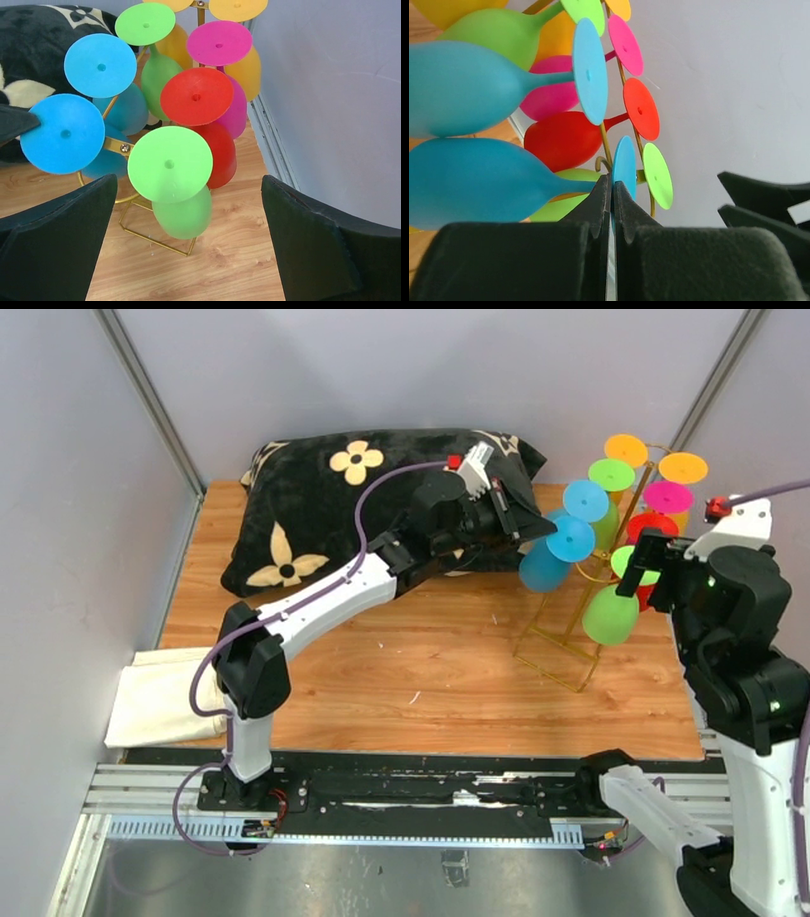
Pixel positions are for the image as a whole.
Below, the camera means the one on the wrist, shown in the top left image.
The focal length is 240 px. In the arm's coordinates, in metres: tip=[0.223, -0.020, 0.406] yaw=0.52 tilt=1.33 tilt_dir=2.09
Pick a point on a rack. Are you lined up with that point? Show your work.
Rack: at (157, 241)
Where the gripper would land, going straight down: (190, 223)
Error right in the picture ≈ -0.072 m
Error up in the picture ≈ 0.002 m
Picture right, in the arm's axes = (cos(yaw), sin(yaw)) = (cos(0.52), sin(0.52)) = (0.868, 0.497)
Picture up, in the arm's axes = (-sin(yaw), cos(yaw)) = (-0.497, 0.868)
Move = error right · picture right + error up · picture up = -0.072 · (0.868, 0.497) + 0.002 · (-0.497, 0.868) = (-0.063, -0.034) m
New position = tip + move = (0.223, -0.020) + (-0.063, -0.034) = (0.160, -0.054) m
Length of the move = √((-0.063)² + (-0.034)²) = 0.072 m
Lined up (within 0.02 m)? 0.072 ≥ 0.02, so no
